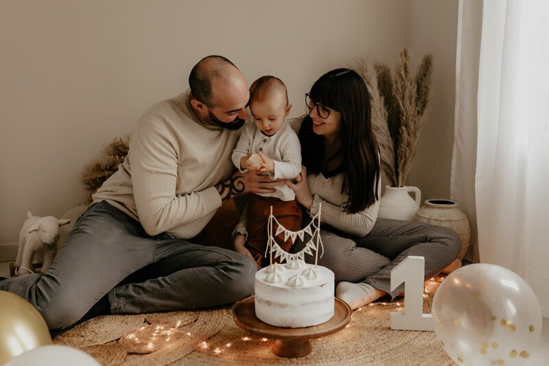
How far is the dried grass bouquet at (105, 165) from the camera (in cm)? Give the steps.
Edges: (129, 136), (85, 189)
Actual size ≈ 35.5 cm
Apparent size = sqrt((129 - 85)^2 + (189 - 136)^2) = 69 px
Focal length ≈ 530 px
Distance = focal length * actual size / apparent size = 530 * 35.5 / 69 = 272.7 cm
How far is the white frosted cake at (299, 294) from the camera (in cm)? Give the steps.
Edges: (254, 294), (334, 294)
Actual size ≈ 23.0 cm
Apparent size = 334 - 254 = 80 px
Distance = focal length * actual size / apparent size = 530 * 23.0 / 80 = 152.4 cm
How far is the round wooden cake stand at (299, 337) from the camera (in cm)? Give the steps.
Edges: (233, 317), (351, 318)
Actual size ≈ 34.6 cm
Apparent size = sqrt((351 - 233)^2 + (318 - 317)^2) = 118 px
Distance = focal length * actual size / apparent size = 530 * 34.6 / 118 = 155.4 cm
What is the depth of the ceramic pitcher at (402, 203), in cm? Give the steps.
Edges: (379, 204), (420, 204)
Actual size ≈ 21.1 cm
Apparent size = 420 - 379 = 41 px
Distance = focal length * actual size / apparent size = 530 * 21.1 / 41 = 272.8 cm
